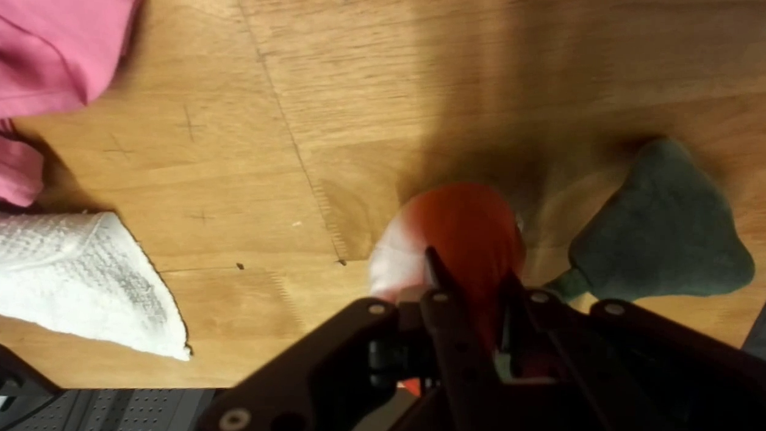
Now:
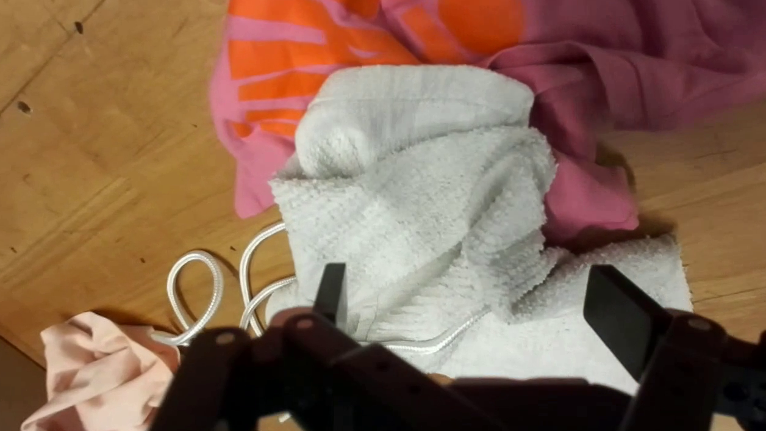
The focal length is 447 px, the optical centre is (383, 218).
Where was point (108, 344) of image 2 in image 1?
out of view
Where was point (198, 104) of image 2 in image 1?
out of view
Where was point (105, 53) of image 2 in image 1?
out of view
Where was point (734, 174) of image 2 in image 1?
[142, 172]
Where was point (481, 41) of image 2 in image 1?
out of view
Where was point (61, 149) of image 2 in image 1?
out of view
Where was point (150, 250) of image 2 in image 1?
out of view
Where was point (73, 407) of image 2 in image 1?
out of view
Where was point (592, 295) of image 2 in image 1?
on the gripper
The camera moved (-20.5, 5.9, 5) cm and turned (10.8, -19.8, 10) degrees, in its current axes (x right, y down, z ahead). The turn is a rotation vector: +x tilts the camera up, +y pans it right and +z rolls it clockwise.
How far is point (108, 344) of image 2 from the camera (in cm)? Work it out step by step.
Same point in image 1: out of view, so can't triangulate
Estimated depth ≈ 42.1 cm
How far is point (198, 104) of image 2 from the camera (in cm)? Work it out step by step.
Same point in image 1: out of view, so can't triangulate
Estimated depth ≈ 26.8 cm
